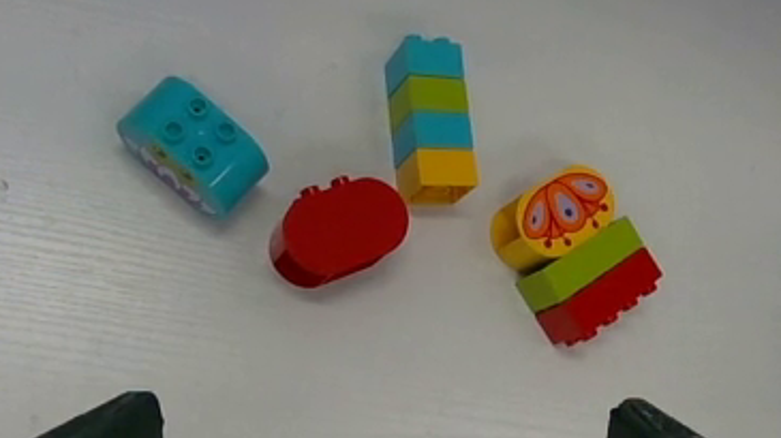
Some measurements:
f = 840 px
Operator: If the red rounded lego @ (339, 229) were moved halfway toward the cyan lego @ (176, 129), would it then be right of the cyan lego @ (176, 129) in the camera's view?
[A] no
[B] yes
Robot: [B] yes
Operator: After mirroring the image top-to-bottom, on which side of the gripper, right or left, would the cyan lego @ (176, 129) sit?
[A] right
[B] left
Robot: [B] left
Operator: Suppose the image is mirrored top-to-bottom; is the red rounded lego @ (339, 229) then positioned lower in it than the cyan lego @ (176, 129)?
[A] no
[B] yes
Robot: [A] no
